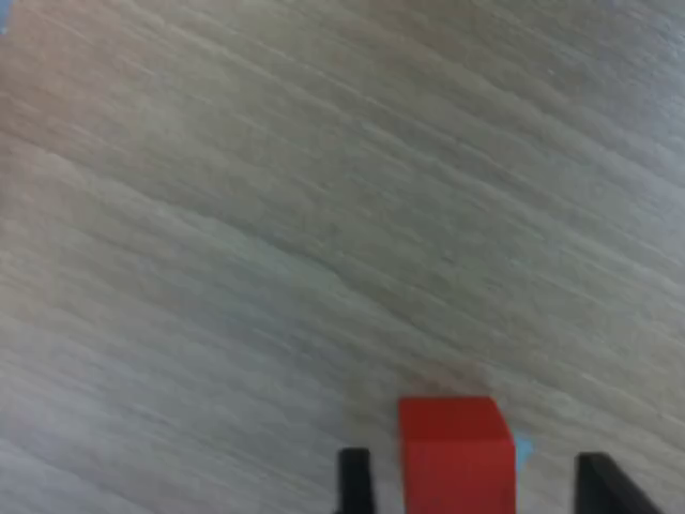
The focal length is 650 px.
**Question:** Range to the point at (434, 107)?
(a) 0.332 m
(b) 0.159 m
(c) 0.690 m
**Answer:** (b) 0.159 m

**Question:** Camera-to-point at (617, 84) range?
(a) 0.027 m
(b) 0.088 m
(c) 0.157 m
(d) 0.049 m
**Answer:** (c) 0.157 m

**Question:** Depth reading at the point at (243, 283)?
(a) 0.171 m
(b) 0.316 m
**Answer:** (a) 0.171 m

**Question:** Is the point at (34, 259) less than 0.079 m away from where the picture was taken?
(a) No
(b) Yes
**Answer:** (a) No

